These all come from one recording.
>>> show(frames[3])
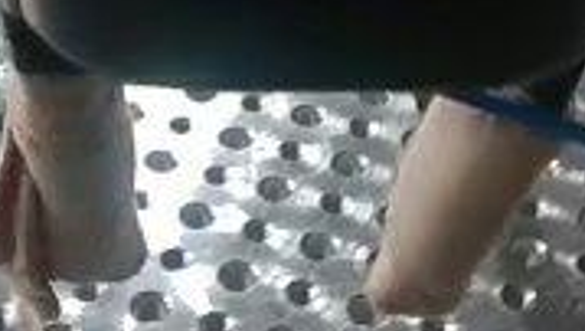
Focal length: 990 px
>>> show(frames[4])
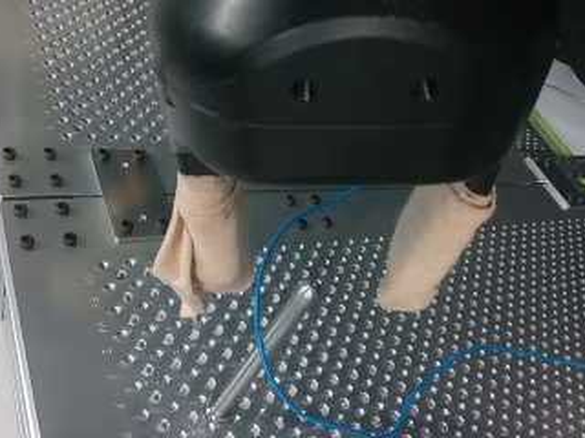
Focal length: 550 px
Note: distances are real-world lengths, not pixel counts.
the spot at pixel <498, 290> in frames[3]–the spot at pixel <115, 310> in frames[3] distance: 80 millimeters.
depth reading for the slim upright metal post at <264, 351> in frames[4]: 312 millimeters.
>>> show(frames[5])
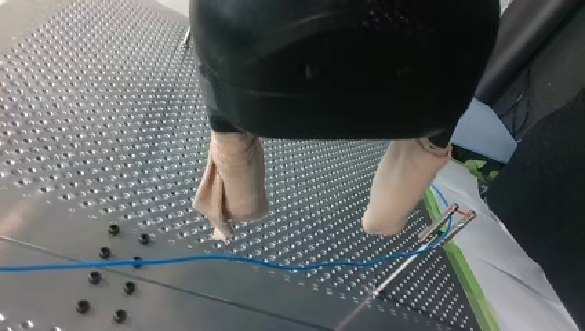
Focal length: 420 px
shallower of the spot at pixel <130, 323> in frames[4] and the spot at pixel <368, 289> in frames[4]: The spot at pixel <130, 323> in frames[4].
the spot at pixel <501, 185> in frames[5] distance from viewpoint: 1147 millimeters.
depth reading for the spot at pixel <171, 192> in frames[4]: 498 millimeters.
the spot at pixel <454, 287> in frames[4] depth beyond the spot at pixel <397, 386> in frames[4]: 108 millimeters.
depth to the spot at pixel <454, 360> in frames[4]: 502 millimeters.
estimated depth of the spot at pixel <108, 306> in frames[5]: 358 millimeters.
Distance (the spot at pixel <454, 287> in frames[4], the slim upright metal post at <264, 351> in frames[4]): 317 millimeters.
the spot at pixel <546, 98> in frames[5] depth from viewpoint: 1390 millimeters.
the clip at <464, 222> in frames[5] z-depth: 489 millimeters.
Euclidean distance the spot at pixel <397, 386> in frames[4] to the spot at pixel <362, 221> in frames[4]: 182 millimeters.
